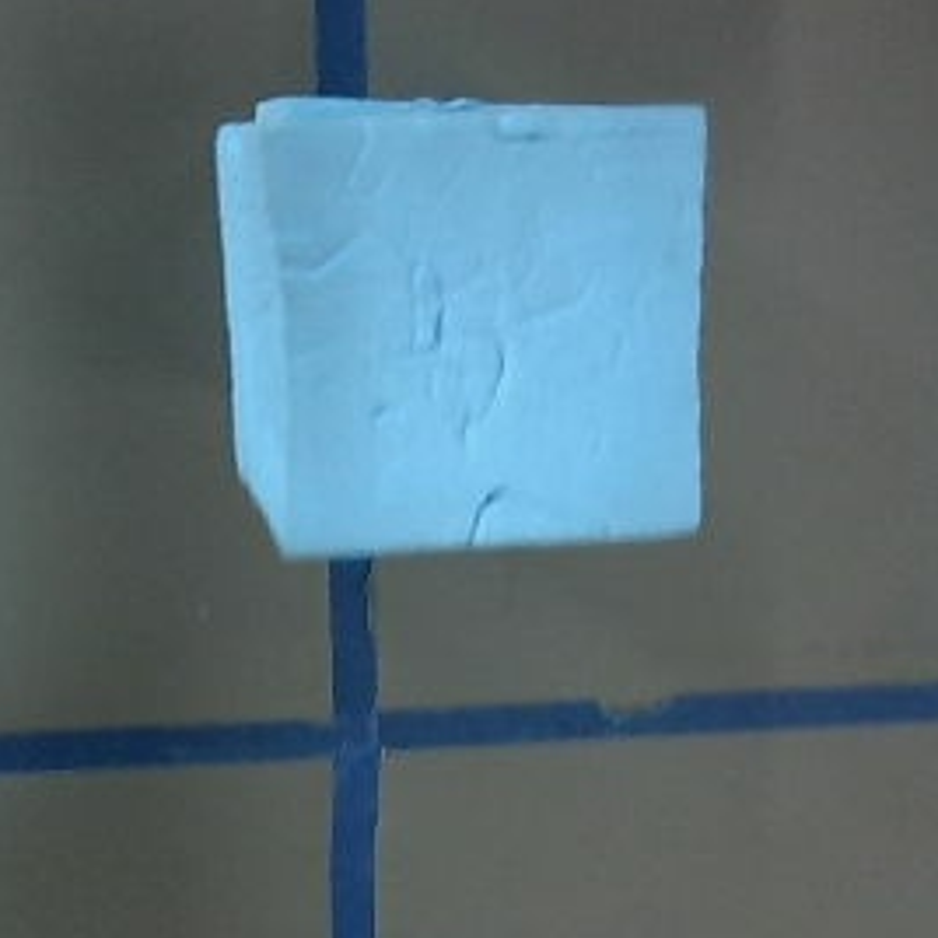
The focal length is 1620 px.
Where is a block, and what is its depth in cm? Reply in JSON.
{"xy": [463, 281], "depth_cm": 21.4}
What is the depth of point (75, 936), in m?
0.364
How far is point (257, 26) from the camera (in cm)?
31.5
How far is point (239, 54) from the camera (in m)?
0.316
